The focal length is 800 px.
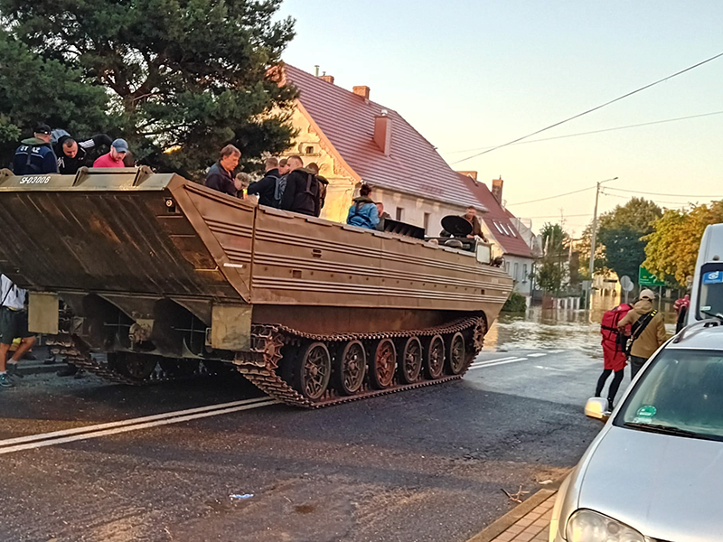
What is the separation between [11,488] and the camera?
18.5 ft

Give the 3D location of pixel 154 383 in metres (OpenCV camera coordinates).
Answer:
(-2.75, 1.49, 10.55)

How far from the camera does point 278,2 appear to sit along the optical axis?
53.9 ft

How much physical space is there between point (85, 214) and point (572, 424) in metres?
6.27

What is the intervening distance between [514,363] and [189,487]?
11633 mm

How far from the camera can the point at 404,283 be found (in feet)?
38.1

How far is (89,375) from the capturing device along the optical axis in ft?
36.4

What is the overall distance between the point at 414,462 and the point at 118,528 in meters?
3.09

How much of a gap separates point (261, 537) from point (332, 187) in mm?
27462

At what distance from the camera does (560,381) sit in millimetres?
14030

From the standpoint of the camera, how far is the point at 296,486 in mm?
6255

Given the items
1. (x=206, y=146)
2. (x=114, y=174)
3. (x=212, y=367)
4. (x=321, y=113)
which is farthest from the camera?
(x=321, y=113)

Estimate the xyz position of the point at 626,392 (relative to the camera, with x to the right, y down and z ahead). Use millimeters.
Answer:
(1682, 771, 5096)

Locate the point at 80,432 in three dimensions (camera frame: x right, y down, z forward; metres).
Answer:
(-2.62, 1.51, 7.43)

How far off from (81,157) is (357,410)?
448cm

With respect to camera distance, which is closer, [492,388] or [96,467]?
[96,467]

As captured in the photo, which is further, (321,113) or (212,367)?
(321,113)

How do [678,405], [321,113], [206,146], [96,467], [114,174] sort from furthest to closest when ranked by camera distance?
[321,113]
[206,146]
[114,174]
[96,467]
[678,405]

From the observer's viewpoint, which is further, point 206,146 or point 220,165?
point 206,146

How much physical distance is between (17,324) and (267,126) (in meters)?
7.41

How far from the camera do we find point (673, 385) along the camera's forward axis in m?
5.07

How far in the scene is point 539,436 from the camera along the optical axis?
905 cm

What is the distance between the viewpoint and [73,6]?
14.0 meters
